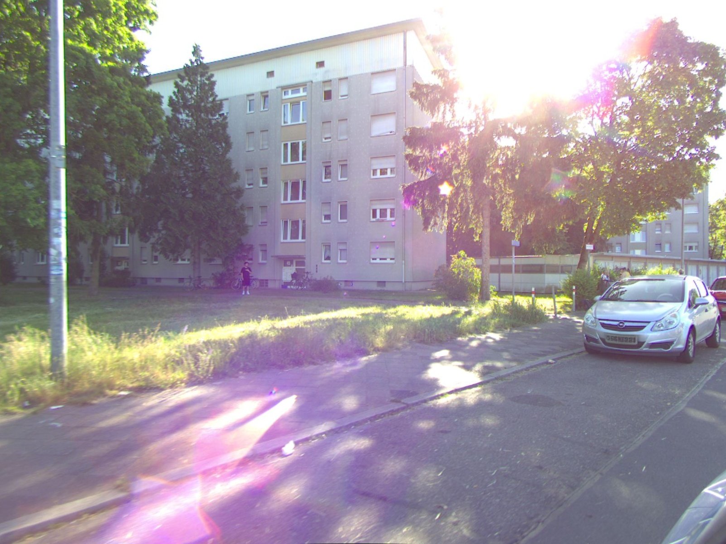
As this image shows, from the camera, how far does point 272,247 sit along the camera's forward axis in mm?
31804

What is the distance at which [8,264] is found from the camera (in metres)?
36.5

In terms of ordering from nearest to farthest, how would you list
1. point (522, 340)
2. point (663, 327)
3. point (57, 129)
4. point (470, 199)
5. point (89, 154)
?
1. point (57, 129)
2. point (663, 327)
3. point (522, 340)
4. point (470, 199)
5. point (89, 154)

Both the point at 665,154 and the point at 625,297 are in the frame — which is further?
the point at 665,154

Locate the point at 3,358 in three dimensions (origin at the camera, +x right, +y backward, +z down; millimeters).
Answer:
(-4430, -5502, 1023)

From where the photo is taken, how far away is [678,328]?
291 inches

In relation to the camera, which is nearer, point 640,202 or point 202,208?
point 640,202

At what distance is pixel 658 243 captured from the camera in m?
66.2

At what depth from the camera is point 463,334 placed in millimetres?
9999

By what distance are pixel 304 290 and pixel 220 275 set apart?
8.43 m

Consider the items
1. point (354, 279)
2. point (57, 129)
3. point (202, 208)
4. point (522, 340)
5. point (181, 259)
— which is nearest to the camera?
point (57, 129)

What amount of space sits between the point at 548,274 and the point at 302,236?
17.6m

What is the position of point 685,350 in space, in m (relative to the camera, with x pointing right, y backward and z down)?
(5.29, -7.49, 1.24)

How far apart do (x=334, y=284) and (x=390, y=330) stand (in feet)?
55.3

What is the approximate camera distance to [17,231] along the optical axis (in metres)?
14.4

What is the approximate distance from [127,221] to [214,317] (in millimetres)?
12322

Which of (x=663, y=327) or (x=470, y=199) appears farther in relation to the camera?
(x=470, y=199)

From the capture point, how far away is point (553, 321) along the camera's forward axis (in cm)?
1286

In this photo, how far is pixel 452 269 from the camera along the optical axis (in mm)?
20505

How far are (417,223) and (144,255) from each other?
74.5 ft

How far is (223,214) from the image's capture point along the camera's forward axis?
90.4ft

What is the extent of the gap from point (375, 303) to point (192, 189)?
655 inches

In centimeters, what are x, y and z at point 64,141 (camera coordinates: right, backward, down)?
(-353, -526, -148)
